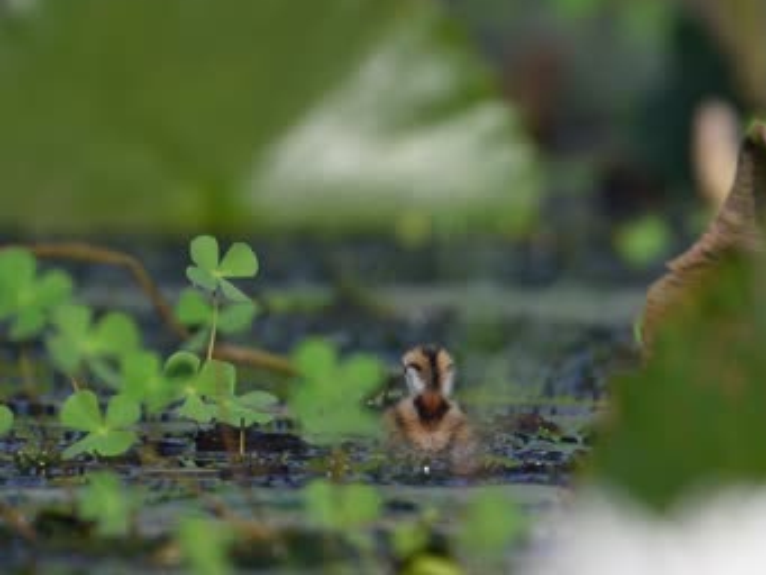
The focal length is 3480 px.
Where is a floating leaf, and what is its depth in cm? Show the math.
Pixel: (99, 425)
Endpoints: (59, 418), (133, 425)
Size in pixels = sqrt((133 - 59)^2 + (425 - 418)^2) = 74 px
Actual size ≈ 2.8 cm
Depth = focal length * actual size / size in pixels = 3480 * 2.8 / 74 = 131.7 cm
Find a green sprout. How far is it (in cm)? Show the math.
Pixel: (216, 394)
Endpoints: (165, 367), (270, 421)
Size in pixels = sqrt((270 - 165)^2 + (421 - 367)^2) = 118 px
Actual size ≈ 4.4 cm
Depth = focal length * actual size / size in pixels = 3480 * 4.4 / 118 = 129.8 cm
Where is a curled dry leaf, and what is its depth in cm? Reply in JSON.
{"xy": [735, 221], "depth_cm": 124.9}
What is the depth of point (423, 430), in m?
1.367
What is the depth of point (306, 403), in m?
1.279
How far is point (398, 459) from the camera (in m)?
1.346
